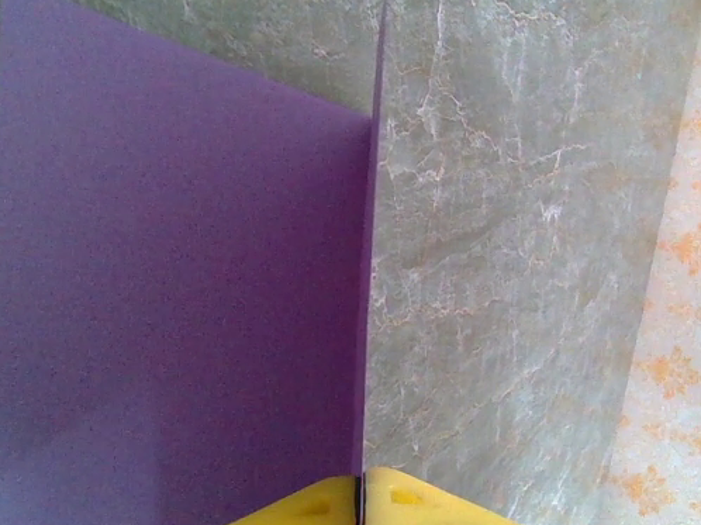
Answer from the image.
the purple paper sheet at x=176, y=338 side relative to gripper (left/right): Left
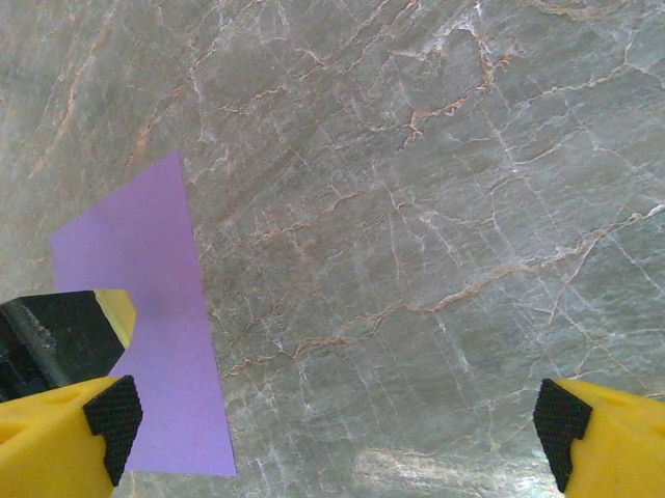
the purple paper sheet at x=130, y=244 side relative to gripper (left/right): Left
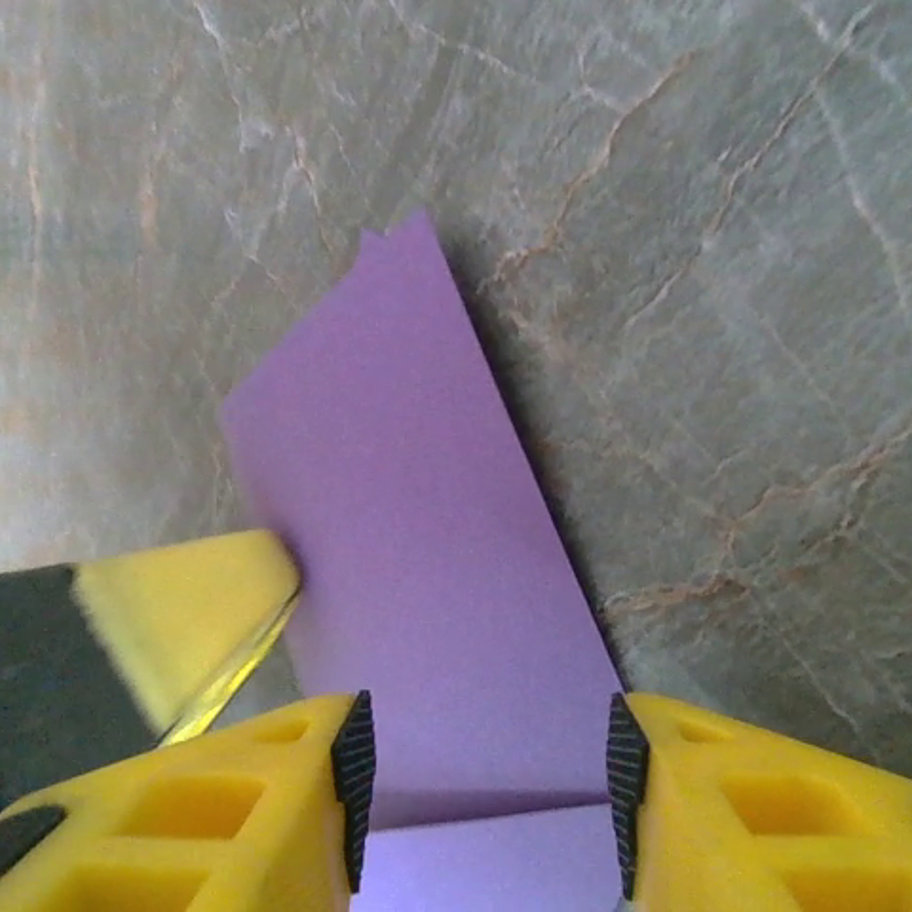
the partly purple sheet at x=375, y=447 side relative to gripper (left/right): Left
